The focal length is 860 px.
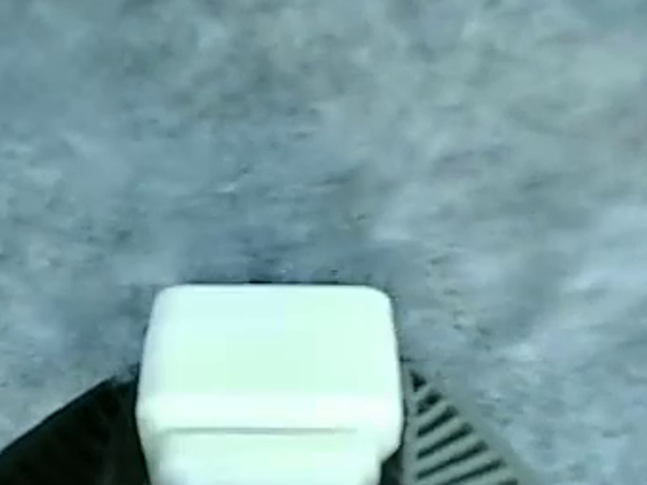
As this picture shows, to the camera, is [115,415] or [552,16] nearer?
[552,16]

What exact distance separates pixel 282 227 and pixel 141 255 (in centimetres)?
1.7

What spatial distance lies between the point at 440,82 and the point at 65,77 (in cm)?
3.8

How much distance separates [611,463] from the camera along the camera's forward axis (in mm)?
122

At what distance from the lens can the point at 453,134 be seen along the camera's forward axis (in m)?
0.09

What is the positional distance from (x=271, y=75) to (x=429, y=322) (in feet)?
0.12

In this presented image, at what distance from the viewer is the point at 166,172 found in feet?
0.31

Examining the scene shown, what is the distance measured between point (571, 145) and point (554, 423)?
0.139ft

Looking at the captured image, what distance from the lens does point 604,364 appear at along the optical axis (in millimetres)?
110

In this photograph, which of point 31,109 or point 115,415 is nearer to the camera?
point 31,109

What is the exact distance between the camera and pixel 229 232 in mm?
98

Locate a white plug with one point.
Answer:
(267, 425)

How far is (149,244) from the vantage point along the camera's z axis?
9.9 cm

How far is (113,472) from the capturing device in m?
0.10

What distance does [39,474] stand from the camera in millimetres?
100

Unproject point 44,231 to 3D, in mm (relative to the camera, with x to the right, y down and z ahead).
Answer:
(-33, -1, 98)

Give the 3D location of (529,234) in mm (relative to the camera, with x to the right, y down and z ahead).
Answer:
(22, -1, 98)
